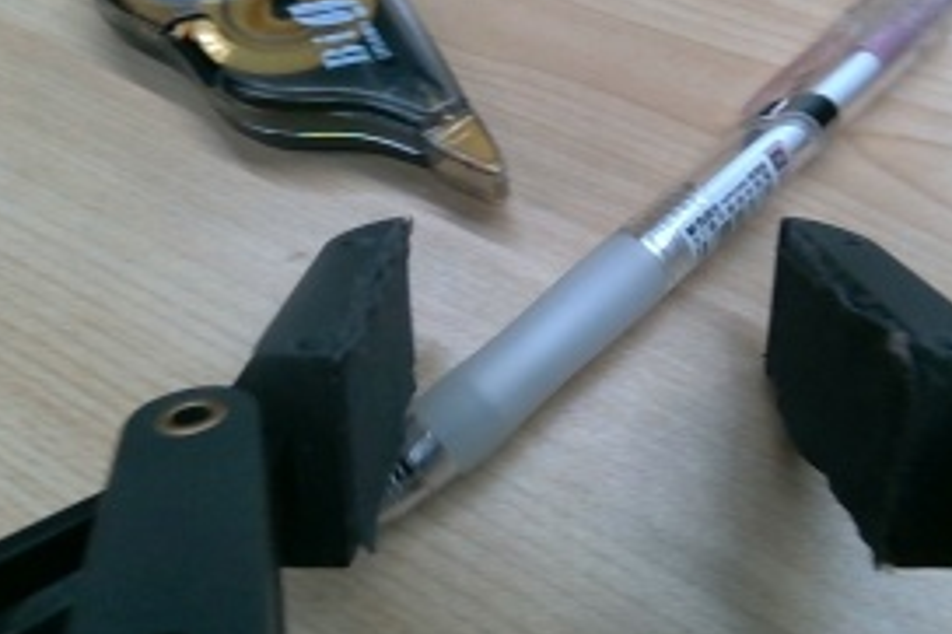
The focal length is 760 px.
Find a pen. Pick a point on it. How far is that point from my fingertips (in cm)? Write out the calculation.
Where the fingertips would meet: at (590, 275), depth ≈ 11.2 cm
Pen: at (488, 397), depth ≈ 9.9 cm
Forward = object depth − fingertip depth = 9.9 − 11.2 = -1.3 cm
Right of the fingertips ≈ -1.4 cm
Down from the fingertips ≈ 1.5 cm
Total distance = √(forward² + right² + down²) = √((-1.3)² + (-1.4)² + 1.5²) = 2.4 cm
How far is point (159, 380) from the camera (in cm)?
10.8
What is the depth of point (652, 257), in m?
0.111
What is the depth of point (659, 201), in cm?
11.8
